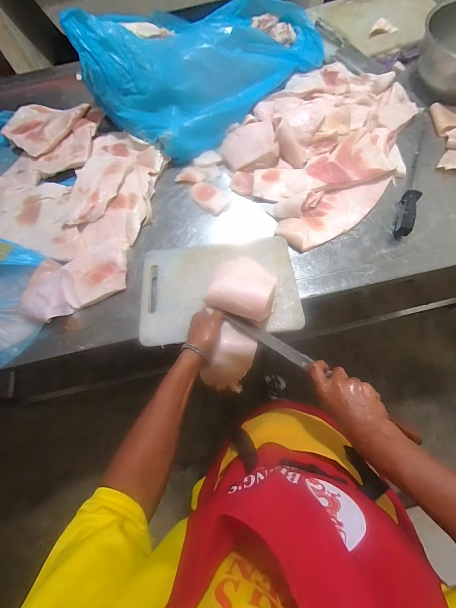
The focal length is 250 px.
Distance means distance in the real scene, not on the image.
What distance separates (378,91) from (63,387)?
1.646 metres

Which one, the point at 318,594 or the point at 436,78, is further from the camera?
the point at 436,78

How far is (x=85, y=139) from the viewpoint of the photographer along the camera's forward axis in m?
0.695

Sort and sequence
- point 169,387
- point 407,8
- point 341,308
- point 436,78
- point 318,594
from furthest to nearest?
point 341,308 → point 407,8 → point 436,78 → point 169,387 → point 318,594

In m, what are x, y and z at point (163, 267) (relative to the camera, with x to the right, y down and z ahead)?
(-0.152, -0.086, 0.586)

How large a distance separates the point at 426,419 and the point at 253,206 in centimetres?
127.9

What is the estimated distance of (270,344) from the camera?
1.525ft

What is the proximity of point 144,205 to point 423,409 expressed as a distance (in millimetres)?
1464

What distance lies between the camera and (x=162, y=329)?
20.62 inches

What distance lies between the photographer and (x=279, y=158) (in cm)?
65.2

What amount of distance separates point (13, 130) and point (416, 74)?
4.047ft

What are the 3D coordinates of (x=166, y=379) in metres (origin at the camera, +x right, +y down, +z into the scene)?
(-0.099, 0.120, 0.398)

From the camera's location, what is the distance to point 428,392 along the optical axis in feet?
4.002

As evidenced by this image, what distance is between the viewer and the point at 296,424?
1.649ft

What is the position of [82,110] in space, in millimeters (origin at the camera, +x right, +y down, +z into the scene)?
(-422, -561, 725)

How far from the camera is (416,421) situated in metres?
1.158

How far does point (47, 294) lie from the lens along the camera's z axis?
0.550 meters

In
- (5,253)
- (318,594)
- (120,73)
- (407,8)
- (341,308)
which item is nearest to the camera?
(318,594)

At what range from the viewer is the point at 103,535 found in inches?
10.31

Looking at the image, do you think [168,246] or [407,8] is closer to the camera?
[168,246]

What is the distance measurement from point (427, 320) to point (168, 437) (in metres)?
1.368

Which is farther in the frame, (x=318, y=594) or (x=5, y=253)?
(x=5, y=253)

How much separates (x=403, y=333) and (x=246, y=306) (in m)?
1.171
